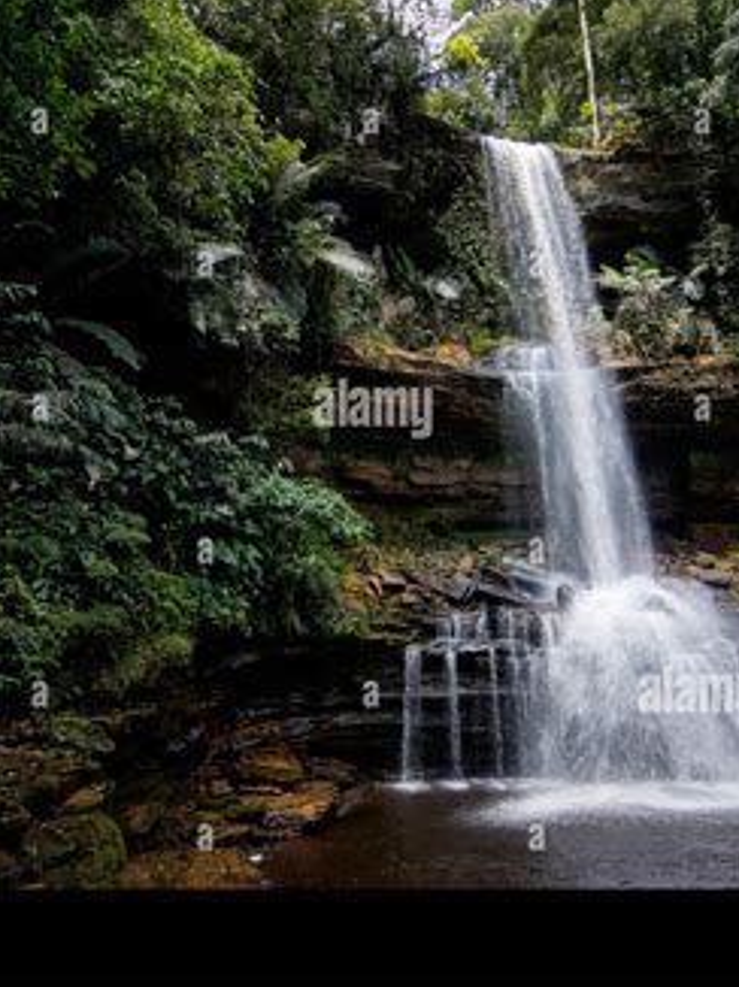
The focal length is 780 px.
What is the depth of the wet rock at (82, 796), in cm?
461.1
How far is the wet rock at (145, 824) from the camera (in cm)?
507.8
